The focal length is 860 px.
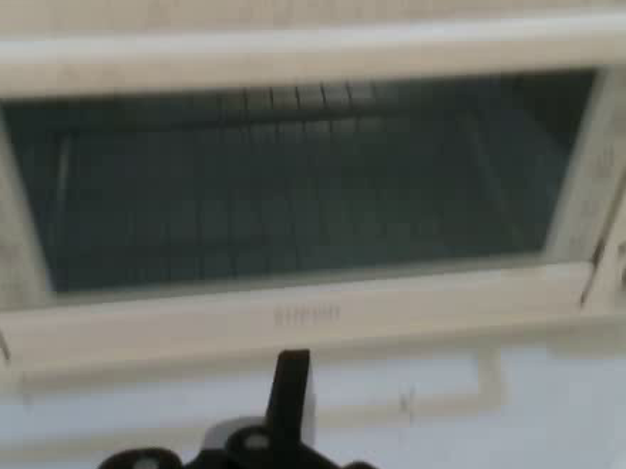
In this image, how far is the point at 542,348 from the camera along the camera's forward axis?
634mm

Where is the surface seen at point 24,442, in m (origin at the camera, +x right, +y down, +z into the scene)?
(-0.187, 0.136, 0.573)

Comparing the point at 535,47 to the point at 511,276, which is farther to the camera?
the point at 511,276

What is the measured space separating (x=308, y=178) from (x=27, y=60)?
8.46 inches

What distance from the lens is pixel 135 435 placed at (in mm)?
578

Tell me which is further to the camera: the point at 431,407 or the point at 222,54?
the point at 431,407

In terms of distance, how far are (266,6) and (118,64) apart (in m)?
0.082

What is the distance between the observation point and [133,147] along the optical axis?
0.500 m

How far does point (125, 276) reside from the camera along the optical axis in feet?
1.827

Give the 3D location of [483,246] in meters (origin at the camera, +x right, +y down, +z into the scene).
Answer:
(0.116, 0.008, 0.582)

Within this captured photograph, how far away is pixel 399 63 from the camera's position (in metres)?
0.384

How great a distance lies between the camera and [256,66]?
1.255 ft

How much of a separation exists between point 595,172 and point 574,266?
0.262 ft

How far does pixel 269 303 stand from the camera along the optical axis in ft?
1.870

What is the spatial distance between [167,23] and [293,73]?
7.1 cm

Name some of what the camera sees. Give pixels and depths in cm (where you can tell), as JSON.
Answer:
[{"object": "cream toaster oven", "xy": [312, 152]}, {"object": "handle", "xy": [300, 46], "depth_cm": 38.0}]

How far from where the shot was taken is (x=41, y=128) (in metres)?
0.470
